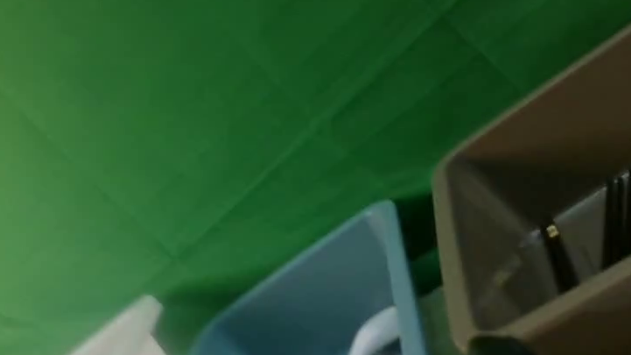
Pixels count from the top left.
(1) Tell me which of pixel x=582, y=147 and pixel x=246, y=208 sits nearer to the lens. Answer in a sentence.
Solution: Pixel x=582, y=147 is in front.
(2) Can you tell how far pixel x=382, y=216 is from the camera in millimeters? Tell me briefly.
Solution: Looks like 634 millimetres.
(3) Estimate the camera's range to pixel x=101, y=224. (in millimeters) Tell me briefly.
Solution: 735 millimetres, roughly.
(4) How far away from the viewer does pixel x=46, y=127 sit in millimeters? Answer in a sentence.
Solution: It's roughly 709 millimetres from the lens.
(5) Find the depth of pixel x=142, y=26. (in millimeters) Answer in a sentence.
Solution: I'd say 664 millimetres.
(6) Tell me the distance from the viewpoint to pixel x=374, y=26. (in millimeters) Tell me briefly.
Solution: Close to 639 millimetres.
